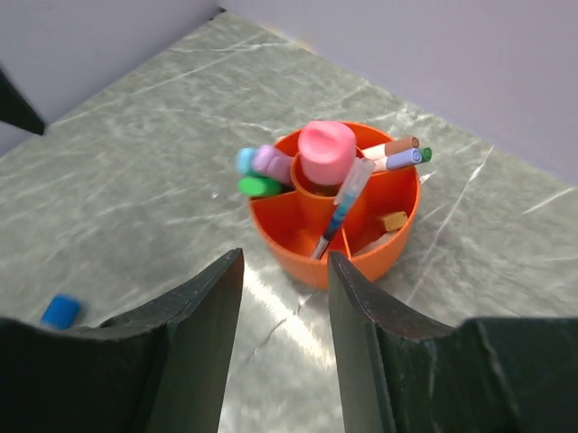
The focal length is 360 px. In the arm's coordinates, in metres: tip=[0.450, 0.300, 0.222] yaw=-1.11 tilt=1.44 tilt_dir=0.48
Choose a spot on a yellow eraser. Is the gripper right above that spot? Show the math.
Yellow eraser: at (394, 221)
Going straight down, the gripper lands at: (330, 357)
Offset right in the picture ≈ 0.068 m
Offset up in the picture ≈ 0.106 m
Picture right, in the arm's axes = (cos(yaw), sin(yaw)) = (cos(-1.11), sin(-1.11)) = (0.445, -0.896)
Picture up, in the arm's axes = (-sin(yaw), cos(yaw)) = (0.896, 0.445)
Move = offset right × picture right + offset up × picture up = 0.068 × (0.445, -0.896) + 0.106 × (0.896, 0.445) = (0.125, -0.014) m
Target = tip + move = (0.450, 0.300) + (0.125, -0.014) = (0.575, 0.286) m
Length of the move = √(0.125² + (-0.014)²) = 0.126 m
Lined up (within 0.02 m)? 0.126 ≥ 0.02, so no
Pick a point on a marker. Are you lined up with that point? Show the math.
Marker: at (362, 169)
Going straight down, the gripper lands at: (330, 357)
Offset right in the picture ≈ 0.040 m
Offset up in the picture ≈ 0.095 m
Picture right, in the arm's axes = (cos(yaw), sin(yaw)) = (cos(-1.11), sin(-1.11)) = (0.445, -0.896)
Picture up, in the arm's axes = (-sin(yaw), cos(yaw)) = (0.896, 0.445)
Move = offset right × picture right + offset up × picture up = 0.040 × (0.445, -0.896) + 0.095 × (0.896, 0.445) = (0.103, 0.006) m
Target = tip + move = (0.450, 0.300) + (0.103, 0.006) = (0.553, 0.306) m
Length of the move = √(0.103² + 0.006²) = 0.103 m
Lined up (within 0.02 m)? 0.103 ≥ 0.02, so no
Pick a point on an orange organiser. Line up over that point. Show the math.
Orange organiser: at (292, 220)
Going straight down, the gripper lands at: (330, 357)
Offset right in the picture ≈ -0.028 m
Offset up in the picture ≈ 0.118 m
Picture right, in the arm's axes = (cos(yaw), sin(yaw)) = (cos(-1.11), sin(-1.11)) = (0.445, -0.896)
Picture up, in the arm's axes = (-sin(yaw), cos(yaw)) = (0.896, 0.445)
Move = offset right × picture right + offset up × picture up = -0.028 × (0.445, -0.896) + 0.118 × (0.896, 0.445) = (0.093, 0.078) m
Target = tip + move = (0.450, 0.300) + (0.093, 0.078) = (0.543, 0.378) m
Length of the move = √(0.093² + 0.078²) = 0.121 m
Lined up to begin with (within 0.02 m)? 0.121 ≥ 0.02, so no
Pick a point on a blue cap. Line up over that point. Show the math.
Blue cap: at (63, 310)
Going straight down, the gripper lands at: (330, 357)
Offset right in the picture ≈ -0.276 m
Offset up in the picture ≈ 0.047 m
Picture right, in the arm's axes = (cos(yaw), sin(yaw)) = (cos(-1.11), sin(-1.11)) = (0.445, -0.896)
Picture up, in the arm's axes = (-sin(yaw), cos(yaw)) = (0.896, 0.445)
Move = offset right × picture right + offset up × picture up = -0.276 × (0.445, -0.896) + 0.047 × (0.896, 0.445) = (-0.081, 0.268) m
Target = tip + move = (0.450, 0.300) + (-0.081, 0.268) = (0.369, 0.568) m
Length of the move = √((-0.081)² + 0.268²) = 0.280 m
Lined up to begin with (within 0.02 m)? 0.280 ≥ 0.02, so no
